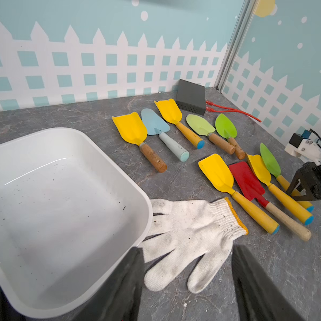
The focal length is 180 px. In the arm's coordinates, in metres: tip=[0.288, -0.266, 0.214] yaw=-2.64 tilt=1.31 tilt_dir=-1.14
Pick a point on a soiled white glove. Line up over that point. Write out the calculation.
Soiled white glove: at (190, 222)
Spot straight below the gripper: (147, 320)
Gap right in the picture ~ 0.058 m
Gap up in the picture ~ 0.129 m
Picture right, in the arm's axes = (cos(yaw), sin(yaw)) = (cos(-2.64), sin(-2.64)) = (-0.877, -0.481)
Picture up, in the arm's axes = (-sin(yaw), cos(yaw)) = (0.481, -0.877)
Move = gap right * picture right + gap up * picture up = 0.058 * (-0.877, -0.481) + 0.129 * (0.481, -0.877) = (0.011, -0.141) m
Goal = tip + move = (0.288, -0.266) + (0.011, -0.141) = (0.299, -0.407) m
Length of the move = sqrt(0.011**2 + (-0.141)**2) = 0.141 m
Lined up before the move (within 0.02 m)? 0.141 >= 0.02, so no
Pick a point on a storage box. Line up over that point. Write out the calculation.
Storage box: at (42, 211)
Spot straight below the gripper: (147, 320)
Gap right in the picture ~ -0.180 m
Gap up in the picture ~ 0.116 m
Picture right, in the arm's axes = (cos(yaw), sin(yaw)) = (cos(-2.64), sin(-2.64)) = (-0.877, -0.481)
Picture up, in the arm's axes = (-sin(yaw), cos(yaw)) = (0.481, -0.877)
Move = gap right * picture right + gap up * picture up = -0.180 * (-0.877, -0.481) + 0.116 * (0.481, -0.877) = (0.214, -0.015) m
Goal = tip + move = (0.288, -0.266) + (0.214, -0.015) = (0.502, -0.281) m
Length of the move = sqrt(0.214**2 + (-0.015)**2) = 0.215 m
Lined up before the move (within 0.02 m)? 0.215 >= 0.02, so no
